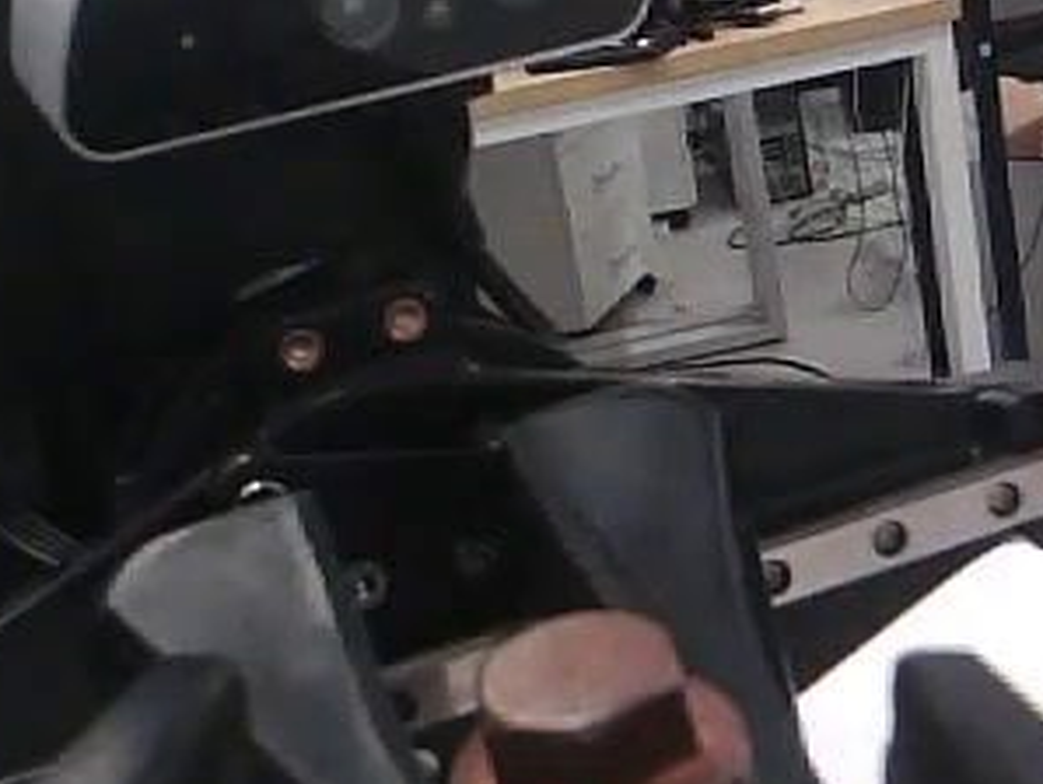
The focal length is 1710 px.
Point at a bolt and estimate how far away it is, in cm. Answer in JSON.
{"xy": [582, 698], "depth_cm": 12.0}
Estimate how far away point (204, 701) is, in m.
0.107
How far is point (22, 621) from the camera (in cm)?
18.0
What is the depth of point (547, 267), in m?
3.336
